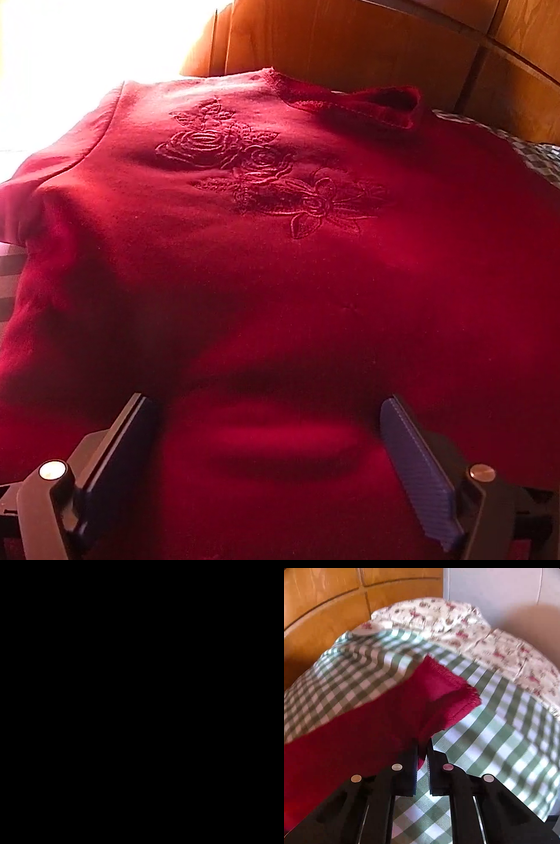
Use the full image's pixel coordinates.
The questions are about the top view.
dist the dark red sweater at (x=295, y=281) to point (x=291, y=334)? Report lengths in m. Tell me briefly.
Around 0.027m, point to point.
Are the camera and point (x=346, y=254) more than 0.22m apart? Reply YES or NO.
NO.
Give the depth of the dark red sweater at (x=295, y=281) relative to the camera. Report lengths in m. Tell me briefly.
Maybe 0.152m.
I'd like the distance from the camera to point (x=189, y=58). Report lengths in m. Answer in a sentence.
The camera is 0.379m from point (x=189, y=58).
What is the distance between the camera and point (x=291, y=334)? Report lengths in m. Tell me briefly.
0.133m from the camera.
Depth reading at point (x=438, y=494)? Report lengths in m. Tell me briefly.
Somewhere near 0.069m.
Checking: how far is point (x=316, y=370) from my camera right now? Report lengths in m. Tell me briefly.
0.127m or so.
